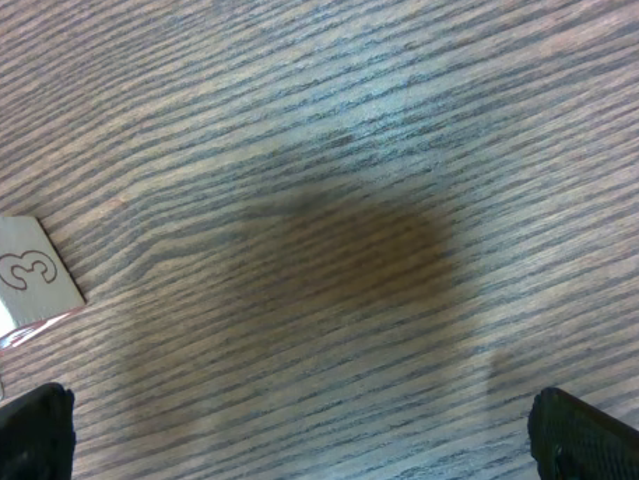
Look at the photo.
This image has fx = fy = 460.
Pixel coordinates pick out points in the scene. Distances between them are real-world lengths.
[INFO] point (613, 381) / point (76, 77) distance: 17.3 centimetres
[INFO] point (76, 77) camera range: 13.0 centimetres
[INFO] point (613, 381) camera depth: 12.2 centimetres
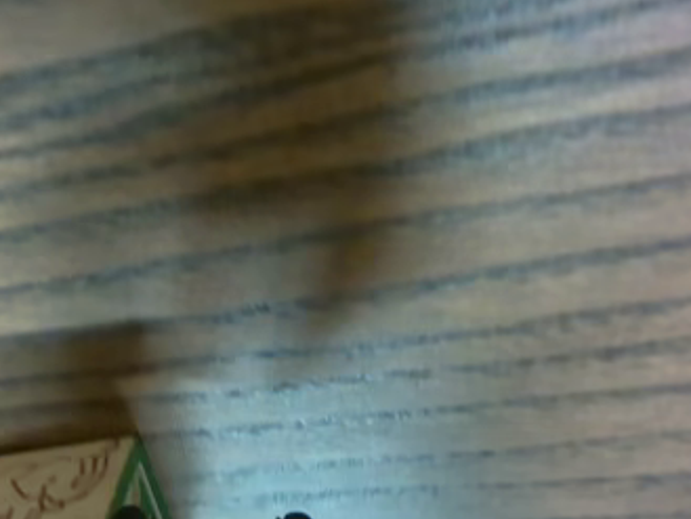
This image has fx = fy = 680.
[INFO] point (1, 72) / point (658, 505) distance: 12.7 centimetres
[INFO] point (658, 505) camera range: 12.4 centimetres
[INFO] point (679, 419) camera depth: 11.8 centimetres
